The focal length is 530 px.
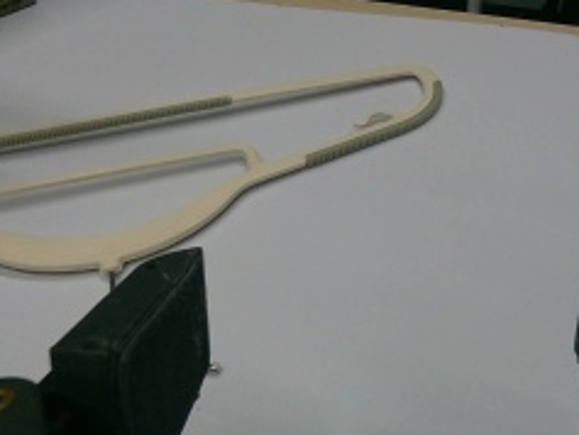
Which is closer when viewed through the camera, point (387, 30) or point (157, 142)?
point (157, 142)

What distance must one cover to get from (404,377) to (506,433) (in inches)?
1.51

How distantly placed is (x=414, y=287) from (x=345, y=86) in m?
0.184

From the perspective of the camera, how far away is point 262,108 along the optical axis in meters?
0.343

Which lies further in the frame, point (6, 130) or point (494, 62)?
point (494, 62)

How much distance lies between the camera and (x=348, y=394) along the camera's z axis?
179 mm

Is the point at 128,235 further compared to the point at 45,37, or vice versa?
the point at 45,37

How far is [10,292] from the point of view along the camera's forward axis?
0.765 feet

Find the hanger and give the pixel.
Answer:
[37, 250]

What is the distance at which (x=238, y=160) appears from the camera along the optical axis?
11.86 inches

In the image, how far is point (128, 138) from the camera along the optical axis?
0.326 meters

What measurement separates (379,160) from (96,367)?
0.789 ft

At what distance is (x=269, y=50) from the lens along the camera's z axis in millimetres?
414

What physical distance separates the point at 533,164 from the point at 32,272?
0.818 ft

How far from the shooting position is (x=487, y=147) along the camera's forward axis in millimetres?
290

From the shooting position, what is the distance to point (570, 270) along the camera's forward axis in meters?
0.214

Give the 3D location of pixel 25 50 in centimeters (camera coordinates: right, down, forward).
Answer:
(-20.4, -13.0, 44.5)

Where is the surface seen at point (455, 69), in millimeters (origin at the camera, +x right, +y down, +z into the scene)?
(118, -104, 370)
